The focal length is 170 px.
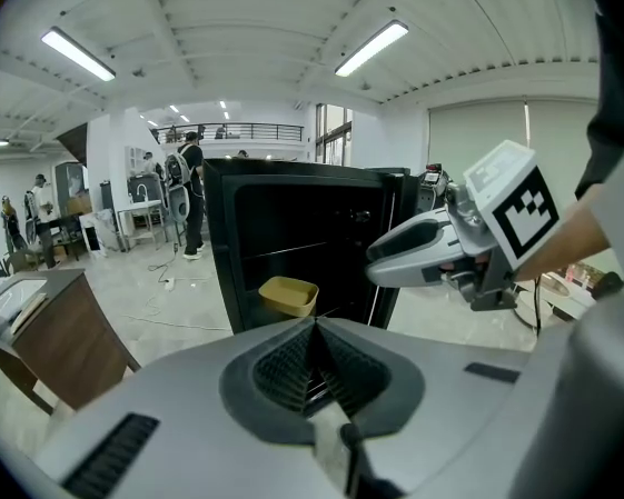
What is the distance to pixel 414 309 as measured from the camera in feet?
4.51

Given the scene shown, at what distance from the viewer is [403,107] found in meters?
2.44

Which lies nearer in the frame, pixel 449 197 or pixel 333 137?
pixel 449 197

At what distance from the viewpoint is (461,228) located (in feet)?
0.42

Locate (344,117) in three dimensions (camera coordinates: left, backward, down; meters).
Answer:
(-1.104, -4.607, -4.404)

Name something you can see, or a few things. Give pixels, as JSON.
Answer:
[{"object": "white ceiling", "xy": [238, 20]}]

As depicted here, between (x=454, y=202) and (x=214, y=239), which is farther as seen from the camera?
(x=214, y=239)

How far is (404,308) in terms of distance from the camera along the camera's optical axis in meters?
1.40

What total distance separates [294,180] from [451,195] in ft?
0.62

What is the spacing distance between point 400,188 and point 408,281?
0.26 meters

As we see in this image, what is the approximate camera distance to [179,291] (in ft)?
4.72

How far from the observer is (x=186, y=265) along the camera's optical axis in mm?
1915

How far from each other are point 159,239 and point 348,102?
475.2 cm

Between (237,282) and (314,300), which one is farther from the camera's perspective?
(314,300)

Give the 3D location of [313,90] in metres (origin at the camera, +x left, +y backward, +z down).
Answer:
(-0.036, -2.425, -3.032)

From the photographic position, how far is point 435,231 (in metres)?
0.17

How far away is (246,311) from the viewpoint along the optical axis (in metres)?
0.25

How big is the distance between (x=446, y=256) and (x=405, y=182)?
25.9 cm
